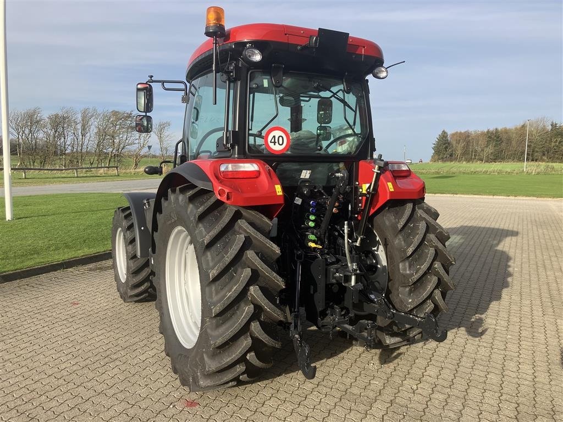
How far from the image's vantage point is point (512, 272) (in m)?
6.57

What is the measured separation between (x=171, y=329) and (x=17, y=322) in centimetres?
209

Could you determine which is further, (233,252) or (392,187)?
(392,187)

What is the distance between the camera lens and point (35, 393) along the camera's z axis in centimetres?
290

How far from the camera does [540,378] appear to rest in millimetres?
3176

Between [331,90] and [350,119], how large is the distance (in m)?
0.32

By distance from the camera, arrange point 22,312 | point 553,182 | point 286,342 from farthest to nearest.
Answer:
point 553,182, point 22,312, point 286,342

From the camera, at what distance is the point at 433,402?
2801mm

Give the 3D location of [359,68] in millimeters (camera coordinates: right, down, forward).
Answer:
(668, -1225, 3482)

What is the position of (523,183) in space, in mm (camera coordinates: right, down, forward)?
(18951, -2130, 31734)

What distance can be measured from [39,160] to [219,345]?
43.3 m

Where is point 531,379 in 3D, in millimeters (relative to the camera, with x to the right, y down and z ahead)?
(1943, 1311, 3154)

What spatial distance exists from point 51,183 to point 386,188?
27785mm

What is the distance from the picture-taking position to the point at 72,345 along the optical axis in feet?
12.1

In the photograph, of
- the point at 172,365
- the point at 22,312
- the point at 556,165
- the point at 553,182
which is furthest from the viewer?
the point at 556,165

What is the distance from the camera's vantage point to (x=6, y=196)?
10406 mm

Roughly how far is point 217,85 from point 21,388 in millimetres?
2727

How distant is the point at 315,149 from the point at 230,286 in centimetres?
142

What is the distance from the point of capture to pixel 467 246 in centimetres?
859

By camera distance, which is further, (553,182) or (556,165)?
(556,165)

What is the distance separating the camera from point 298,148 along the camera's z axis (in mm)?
3311

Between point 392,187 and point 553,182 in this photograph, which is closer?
point 392,187

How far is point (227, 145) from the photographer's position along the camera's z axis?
3.09m
